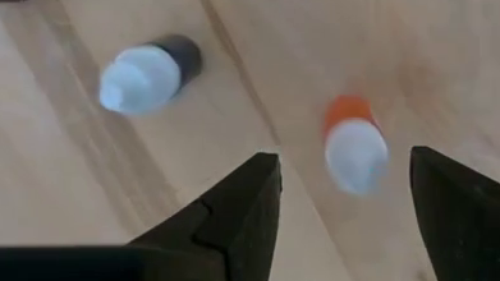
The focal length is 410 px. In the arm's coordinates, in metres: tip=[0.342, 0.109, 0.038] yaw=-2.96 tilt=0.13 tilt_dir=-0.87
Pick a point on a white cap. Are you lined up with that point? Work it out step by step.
White cap: pixel (357, 152)
Going straight down, the gripper lands at: (344, 158)
Gap right in the image ≈ 0.004 m
Gap up in the image ≈ 0.001 m
Image right, in the arm's axes = (cos(yaw), sin(yaw)) = (cos(-2.96), sin(-2.96)) = (-0.984, -0.181)
Image up, in the arm's axes = (-sin(yaw), cos(yaw)) = (0.181, -0.984)
Move = gap right × image right + gap up × image up = 0.004 × (-0.984, -0.181) + 0.001 × (0.181, -0.984) = (-0.004, -0.002) m
Goal = tip + move = (0.342, 0.109) + (-0.004, -0.002) = (0.338, 0.107) m
Length of the move = √((-0.004)² + (-0.002)²) = 0.004 m
Lined up (within 0.02 m)? 0.004 < 0.02, so yes
